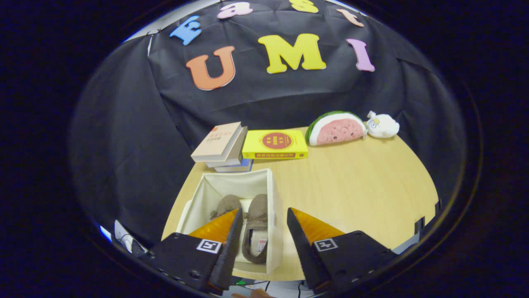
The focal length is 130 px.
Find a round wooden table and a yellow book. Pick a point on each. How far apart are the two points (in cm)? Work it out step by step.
Round wooden table: pixel (363, 198), depth ≈ 31.4 cm
Yellow book: pixel (275, 144), depth ≈ 54.7 cm
Offset in the image plane ≈ 34.5 cm
Depth offset = 54.7 − 31.4 = 23.3 cm
Distance = √(offset in the image plane² + depth offset²) = √(34.5² + 23.3²) = 41.6 cm
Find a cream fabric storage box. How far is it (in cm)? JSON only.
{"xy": [270, 194], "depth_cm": 24.1}
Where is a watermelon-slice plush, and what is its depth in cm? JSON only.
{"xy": [335, 128], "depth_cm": 50.7}
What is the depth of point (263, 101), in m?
0.749
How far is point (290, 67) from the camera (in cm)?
60.5
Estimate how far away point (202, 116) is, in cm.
80.2
